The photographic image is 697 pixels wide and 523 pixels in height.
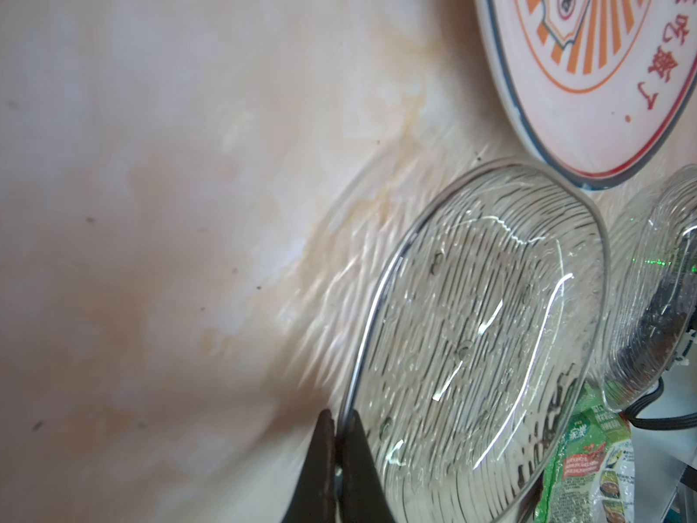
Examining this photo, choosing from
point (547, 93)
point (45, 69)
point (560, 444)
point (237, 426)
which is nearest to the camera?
point (45, 69)

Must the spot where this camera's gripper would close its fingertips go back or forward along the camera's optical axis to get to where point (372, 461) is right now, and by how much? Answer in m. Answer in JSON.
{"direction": "back", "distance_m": 0.025}

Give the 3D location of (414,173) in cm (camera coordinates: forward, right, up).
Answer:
(9.8, 2.2, 2.7)

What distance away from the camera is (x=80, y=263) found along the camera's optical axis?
2.34 inches

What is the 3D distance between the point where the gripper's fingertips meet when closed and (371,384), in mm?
20

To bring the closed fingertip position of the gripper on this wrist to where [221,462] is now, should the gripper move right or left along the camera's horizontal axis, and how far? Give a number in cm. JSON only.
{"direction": "left", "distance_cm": 3.3}

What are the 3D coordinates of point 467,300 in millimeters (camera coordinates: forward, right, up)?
(123, 49, -15)

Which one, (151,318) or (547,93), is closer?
(151,318)

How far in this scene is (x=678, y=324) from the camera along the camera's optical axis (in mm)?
246

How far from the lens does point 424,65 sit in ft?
0.29

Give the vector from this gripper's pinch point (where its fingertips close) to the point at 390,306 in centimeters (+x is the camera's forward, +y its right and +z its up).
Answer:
(1.0, 1.9, 3.4)

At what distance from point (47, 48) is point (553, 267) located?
7.44 inches

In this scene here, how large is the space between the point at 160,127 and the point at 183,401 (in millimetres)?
64

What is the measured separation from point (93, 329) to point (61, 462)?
3.1cm

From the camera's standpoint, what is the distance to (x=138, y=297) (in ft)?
0.22

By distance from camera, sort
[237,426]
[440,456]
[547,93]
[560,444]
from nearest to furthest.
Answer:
[237,426] → [547,93] → [440,456] → [560,444]

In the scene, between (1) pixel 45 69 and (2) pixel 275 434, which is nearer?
(1) pixel 45 69

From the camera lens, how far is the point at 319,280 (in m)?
0.09

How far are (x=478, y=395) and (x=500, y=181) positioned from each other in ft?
0.30

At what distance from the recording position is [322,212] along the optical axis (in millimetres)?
84

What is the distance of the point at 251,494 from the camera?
95 millimetres

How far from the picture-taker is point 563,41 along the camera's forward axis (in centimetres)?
11.4

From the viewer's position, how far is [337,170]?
0.08m

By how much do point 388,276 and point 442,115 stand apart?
0.176 ft

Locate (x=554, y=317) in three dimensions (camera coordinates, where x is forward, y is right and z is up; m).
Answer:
(0.161, 0.110, -0.028)

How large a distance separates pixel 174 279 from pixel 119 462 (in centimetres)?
4.7

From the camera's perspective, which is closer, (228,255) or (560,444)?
(228,255)
